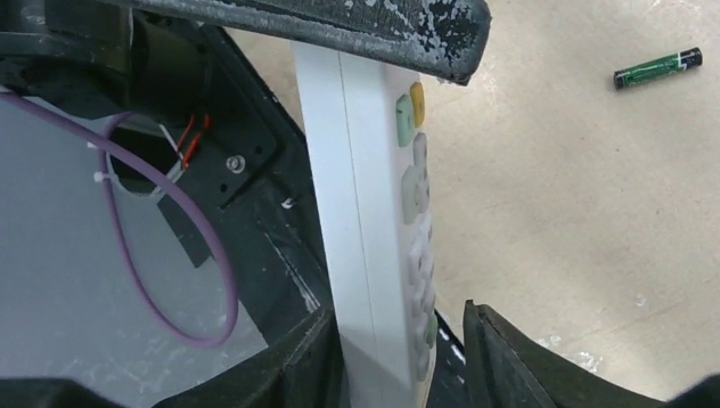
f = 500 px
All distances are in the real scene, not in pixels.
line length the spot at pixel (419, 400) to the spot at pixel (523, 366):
2.1 inches
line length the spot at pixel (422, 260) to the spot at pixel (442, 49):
2.4 inches
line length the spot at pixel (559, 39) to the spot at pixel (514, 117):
2.0 inches
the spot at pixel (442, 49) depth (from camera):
3.2 inches
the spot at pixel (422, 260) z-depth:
5.0 inches
